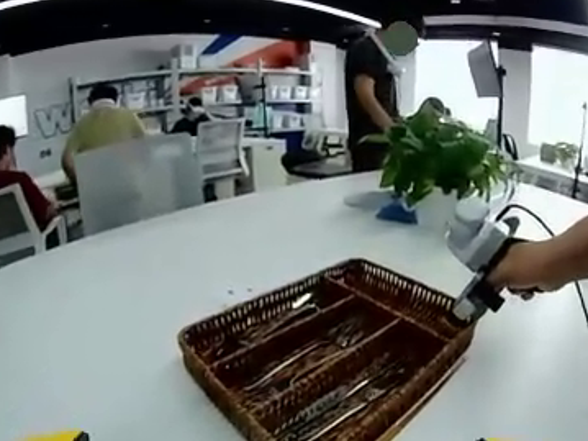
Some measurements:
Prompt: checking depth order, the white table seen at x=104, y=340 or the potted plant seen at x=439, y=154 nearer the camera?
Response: the white table

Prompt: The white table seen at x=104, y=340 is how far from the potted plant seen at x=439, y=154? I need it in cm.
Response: 80.7 cm

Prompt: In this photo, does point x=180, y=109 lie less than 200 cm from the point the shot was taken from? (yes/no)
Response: no

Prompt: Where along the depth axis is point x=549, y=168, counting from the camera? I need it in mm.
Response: 2781 mm

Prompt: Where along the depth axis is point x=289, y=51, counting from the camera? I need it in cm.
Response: 528.6 cm

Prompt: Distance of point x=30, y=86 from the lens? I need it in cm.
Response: 328.4 cm

